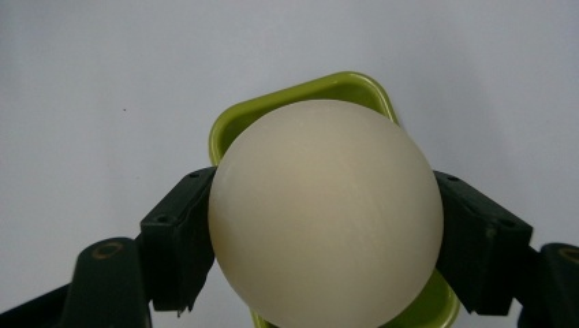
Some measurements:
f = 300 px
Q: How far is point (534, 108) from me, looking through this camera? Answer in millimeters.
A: 174 mm.
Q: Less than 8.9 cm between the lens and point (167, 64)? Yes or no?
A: No.
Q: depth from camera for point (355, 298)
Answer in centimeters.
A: 6.2 cm.
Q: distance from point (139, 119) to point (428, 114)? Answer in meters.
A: 0.179 m.
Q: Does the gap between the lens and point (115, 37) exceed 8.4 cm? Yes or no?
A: Yes.
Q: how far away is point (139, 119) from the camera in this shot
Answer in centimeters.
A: 18.8 cm.
